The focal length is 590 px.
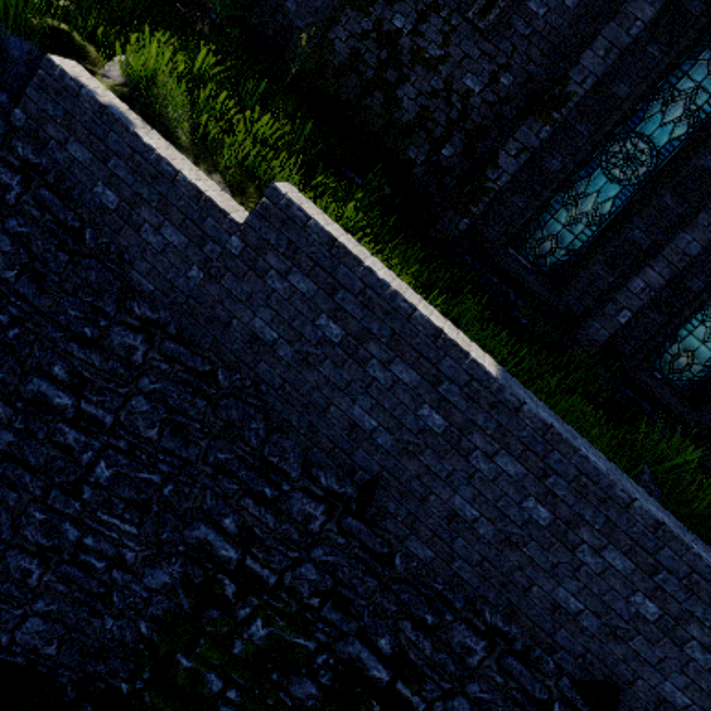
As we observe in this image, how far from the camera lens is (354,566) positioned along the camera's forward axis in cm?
721

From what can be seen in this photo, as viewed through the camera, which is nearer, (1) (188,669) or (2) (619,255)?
(1) (188,669)

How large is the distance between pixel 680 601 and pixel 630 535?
2.88ft

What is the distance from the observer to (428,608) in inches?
283

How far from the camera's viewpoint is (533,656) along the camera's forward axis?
7.08 metres

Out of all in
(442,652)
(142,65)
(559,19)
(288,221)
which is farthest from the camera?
(559,19)

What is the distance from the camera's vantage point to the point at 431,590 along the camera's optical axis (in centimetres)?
716

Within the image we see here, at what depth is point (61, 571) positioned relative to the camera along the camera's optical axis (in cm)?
752

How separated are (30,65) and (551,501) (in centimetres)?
792

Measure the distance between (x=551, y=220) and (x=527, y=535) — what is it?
5597 millimetres

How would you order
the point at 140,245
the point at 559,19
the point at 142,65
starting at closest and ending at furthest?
the point at 140,245 < the point at 142,65 < the point at 559,19

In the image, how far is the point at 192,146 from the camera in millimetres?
7493

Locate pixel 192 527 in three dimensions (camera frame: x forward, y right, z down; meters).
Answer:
(7.30, -1.95, 2.01)

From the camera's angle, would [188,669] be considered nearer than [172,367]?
No

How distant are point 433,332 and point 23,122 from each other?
5394mm

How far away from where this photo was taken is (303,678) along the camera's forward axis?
752cm

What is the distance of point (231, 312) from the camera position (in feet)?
22.2

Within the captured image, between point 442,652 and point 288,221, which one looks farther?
point 442,652

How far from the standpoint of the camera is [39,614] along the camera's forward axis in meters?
7.65

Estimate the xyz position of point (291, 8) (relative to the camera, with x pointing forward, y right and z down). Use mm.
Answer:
(12462, -1425, -7816)

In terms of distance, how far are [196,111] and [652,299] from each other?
7758mm

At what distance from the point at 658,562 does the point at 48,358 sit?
286 inches

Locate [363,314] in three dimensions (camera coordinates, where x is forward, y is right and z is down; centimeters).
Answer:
(642, 9, -48)
